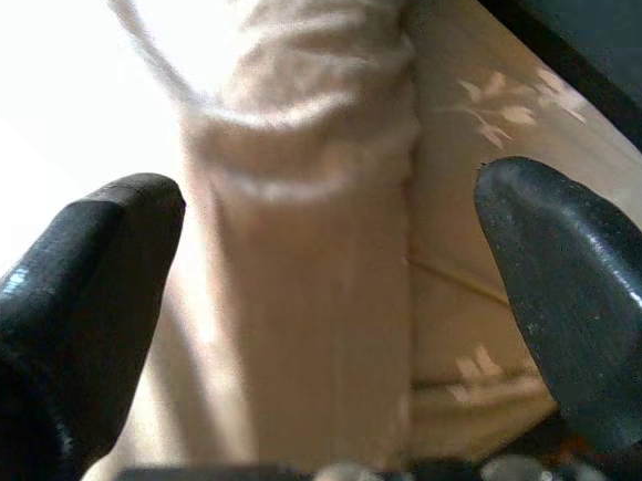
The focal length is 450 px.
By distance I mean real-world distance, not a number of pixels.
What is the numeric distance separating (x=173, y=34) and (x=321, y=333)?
16.0cm

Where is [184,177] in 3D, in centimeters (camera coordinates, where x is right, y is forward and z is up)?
(-4.3, 14.3, 2.0)

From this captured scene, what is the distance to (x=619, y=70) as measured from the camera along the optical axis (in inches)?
11.78

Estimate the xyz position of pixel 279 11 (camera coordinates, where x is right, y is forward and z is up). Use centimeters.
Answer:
(-2.0, 21.2, 10.9)

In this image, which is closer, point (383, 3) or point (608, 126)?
point (383, 3)

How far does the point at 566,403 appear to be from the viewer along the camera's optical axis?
0.072 meters

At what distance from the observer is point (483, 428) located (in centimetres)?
22.5

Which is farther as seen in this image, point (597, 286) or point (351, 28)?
point (351, 28)

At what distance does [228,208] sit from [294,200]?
0.026 meters

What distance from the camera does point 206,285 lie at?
123 mm

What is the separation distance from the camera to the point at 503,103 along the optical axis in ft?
1.111

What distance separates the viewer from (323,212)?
16.2 centimetres

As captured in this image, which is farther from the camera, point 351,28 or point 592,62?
point 592,62

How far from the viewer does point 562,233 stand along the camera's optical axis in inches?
2.71

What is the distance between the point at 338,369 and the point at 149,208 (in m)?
0.096

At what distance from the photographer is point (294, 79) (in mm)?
188

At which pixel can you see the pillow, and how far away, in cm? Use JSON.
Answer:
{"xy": [308, 253], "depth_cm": 15.3}
